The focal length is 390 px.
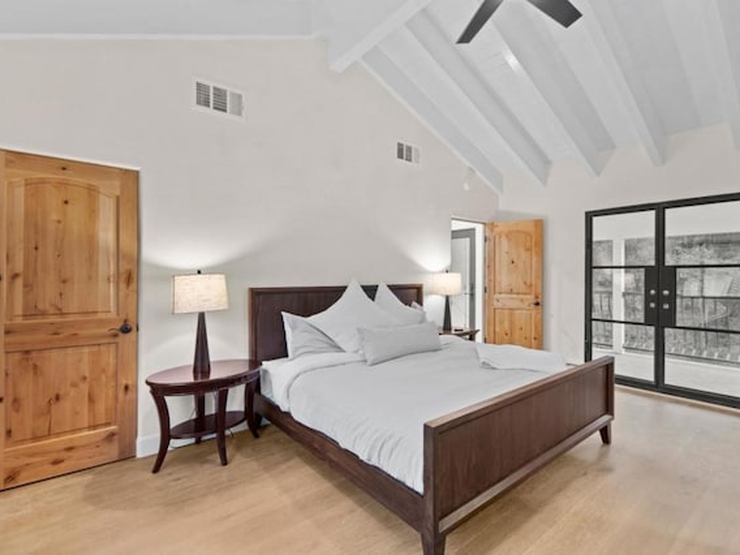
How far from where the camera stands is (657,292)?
14.7ft

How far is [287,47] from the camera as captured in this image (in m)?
3.68

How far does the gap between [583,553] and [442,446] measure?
0.91m

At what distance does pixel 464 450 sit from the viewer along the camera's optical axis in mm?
1857

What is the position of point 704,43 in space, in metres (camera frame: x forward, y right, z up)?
(3.25, 2.76, 1.93)

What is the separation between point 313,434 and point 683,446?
9.39 ft

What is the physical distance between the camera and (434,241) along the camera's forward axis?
16.5 ft

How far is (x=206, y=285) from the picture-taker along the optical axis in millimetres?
2859

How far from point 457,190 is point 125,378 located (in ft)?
14.2

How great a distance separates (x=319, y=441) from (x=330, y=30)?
12.2 feet

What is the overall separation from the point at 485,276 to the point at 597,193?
1810mm

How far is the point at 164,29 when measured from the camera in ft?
9.61

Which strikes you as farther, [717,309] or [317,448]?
[717,309]

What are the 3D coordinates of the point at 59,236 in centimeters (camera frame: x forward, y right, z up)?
(257, -206, 27)

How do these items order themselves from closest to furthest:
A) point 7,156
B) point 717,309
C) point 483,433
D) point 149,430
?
point 483,433, point 7,156, point 149,430, point 717,309

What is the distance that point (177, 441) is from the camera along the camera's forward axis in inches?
120

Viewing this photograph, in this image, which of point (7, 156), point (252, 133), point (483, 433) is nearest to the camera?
point (483, 433)

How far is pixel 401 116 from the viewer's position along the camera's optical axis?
4661 millimetres

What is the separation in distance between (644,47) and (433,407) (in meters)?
3.73

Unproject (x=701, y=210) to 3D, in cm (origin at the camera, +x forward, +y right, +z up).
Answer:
(418, 352, 71)

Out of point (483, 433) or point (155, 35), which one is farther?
point (155, 35)

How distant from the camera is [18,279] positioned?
2438mm
